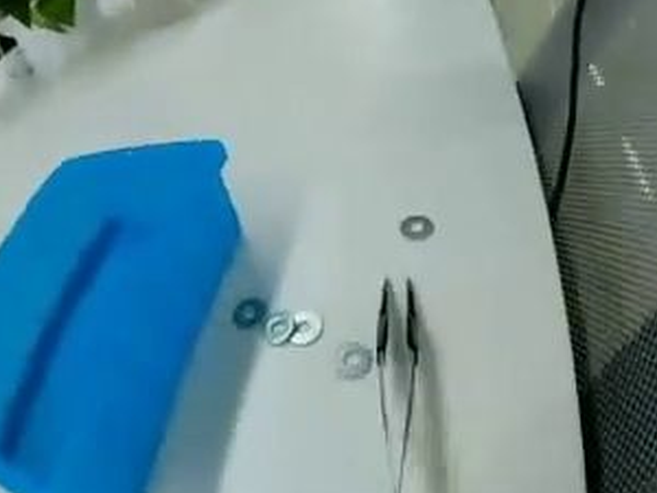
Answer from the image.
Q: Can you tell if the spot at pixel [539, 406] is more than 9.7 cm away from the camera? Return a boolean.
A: True
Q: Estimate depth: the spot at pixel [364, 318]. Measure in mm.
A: I'd say 193 mm.
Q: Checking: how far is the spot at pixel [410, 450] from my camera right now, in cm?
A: Depth: 15.2 cm.
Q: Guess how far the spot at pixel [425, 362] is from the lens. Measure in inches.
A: Looks like 6.9 in.
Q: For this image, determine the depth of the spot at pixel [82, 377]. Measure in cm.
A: Its depth is about 19.9 cm.
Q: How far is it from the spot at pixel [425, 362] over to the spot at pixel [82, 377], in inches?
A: Straight line: 6.5 in.
